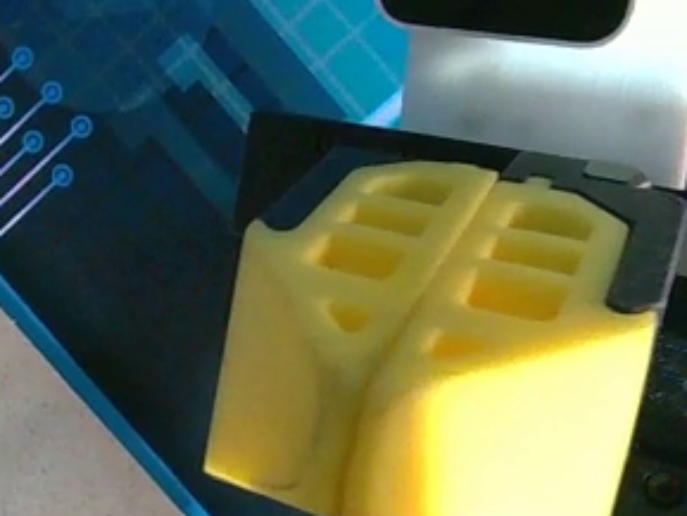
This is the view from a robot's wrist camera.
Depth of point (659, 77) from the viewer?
roughly 16.0 cm
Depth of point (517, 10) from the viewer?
roughly 15.8 cm
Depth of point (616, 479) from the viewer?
roughly 10.6 cm
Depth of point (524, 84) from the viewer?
roughly 16.3 cm
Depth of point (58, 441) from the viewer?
roughly 61.6 cm
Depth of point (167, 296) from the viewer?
roughly 75.6 cm
